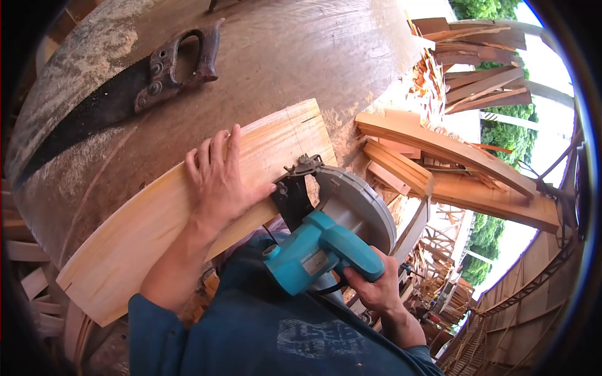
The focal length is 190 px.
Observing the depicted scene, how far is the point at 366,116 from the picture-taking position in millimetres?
1630

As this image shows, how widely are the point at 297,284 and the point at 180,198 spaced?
23.2 cm

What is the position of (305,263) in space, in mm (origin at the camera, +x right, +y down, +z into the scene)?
(14, 108, 274)

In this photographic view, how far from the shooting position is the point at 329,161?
16.28 inches

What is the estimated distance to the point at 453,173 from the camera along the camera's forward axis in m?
1.683

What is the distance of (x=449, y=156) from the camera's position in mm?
1189

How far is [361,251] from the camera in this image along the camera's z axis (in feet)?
0.784

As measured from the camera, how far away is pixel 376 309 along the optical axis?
234 mm

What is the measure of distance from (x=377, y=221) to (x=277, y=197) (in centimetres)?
18.9

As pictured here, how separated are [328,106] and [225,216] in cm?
34.5

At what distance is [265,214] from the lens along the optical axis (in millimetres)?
368

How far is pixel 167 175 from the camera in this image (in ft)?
0.855

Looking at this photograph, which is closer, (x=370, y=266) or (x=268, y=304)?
(x=370, y=266)

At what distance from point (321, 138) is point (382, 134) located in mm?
1335

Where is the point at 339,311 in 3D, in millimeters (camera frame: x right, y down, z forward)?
(68, 193, 259)

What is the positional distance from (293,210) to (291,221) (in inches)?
1.00

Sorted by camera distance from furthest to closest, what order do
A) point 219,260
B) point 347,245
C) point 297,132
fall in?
1. point 219,260
2. point 297,132
3. point 347,245

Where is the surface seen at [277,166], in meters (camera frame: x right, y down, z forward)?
(-0.035, -0.046, 0.356)

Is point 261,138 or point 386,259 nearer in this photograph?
point 386,259

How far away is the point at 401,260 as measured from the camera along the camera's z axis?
113.6 centimetres

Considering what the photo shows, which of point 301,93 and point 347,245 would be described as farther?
point 301,93

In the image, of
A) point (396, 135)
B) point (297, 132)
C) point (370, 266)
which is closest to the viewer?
point (370, 266)

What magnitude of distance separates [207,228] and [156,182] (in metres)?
0.119
